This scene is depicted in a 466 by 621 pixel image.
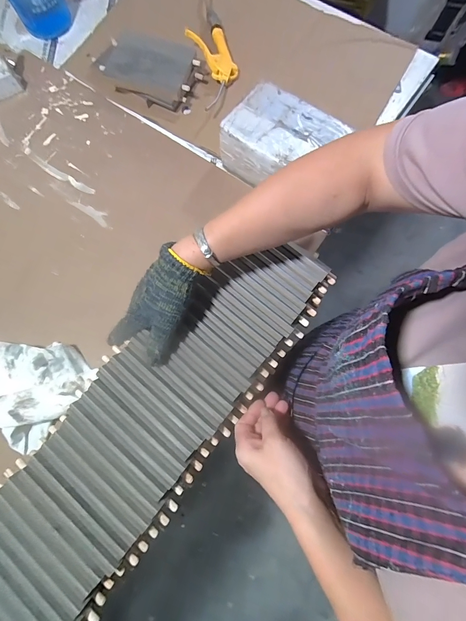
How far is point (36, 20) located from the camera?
0.65 m

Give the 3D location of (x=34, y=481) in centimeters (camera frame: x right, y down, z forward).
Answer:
(-23.0, 19.9, 35.1)

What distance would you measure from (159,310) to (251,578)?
1348 millimetres

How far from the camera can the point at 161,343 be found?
356 millimetres

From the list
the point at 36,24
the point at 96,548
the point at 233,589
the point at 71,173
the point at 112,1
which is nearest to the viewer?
the point at 96,548

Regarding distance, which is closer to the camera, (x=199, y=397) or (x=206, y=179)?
(x=199, y=397)

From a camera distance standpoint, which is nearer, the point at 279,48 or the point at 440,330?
the point at 440,330

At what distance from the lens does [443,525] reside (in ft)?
0.55

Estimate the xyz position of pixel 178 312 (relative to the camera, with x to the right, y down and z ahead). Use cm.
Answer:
(-6.1, 0.2, 34.2)

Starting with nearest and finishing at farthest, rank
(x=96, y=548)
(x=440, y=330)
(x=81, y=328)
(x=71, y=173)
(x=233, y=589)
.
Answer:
1. (x=440, y=330)
2. (x=96, y=548)
3. (x=81, y=328)
4. (x=71, y=173)
5. (x=233, y=589)

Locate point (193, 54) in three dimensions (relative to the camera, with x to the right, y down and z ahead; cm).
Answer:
(-7.9, -51.3, 60.7)

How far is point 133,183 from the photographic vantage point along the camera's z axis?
559mm

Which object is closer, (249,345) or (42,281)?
(249,345)

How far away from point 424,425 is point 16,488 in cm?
42.6

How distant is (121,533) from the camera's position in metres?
0.34

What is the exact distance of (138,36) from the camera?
0.62m

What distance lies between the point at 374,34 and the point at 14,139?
0.79 m

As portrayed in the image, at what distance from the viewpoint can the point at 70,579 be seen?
32.9 centimetres

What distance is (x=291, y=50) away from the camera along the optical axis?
0.70 metres

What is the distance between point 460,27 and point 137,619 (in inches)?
99.96

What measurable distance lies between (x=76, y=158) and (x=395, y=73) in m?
0.72

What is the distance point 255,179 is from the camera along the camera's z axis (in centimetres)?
53.7

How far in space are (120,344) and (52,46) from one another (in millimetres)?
743
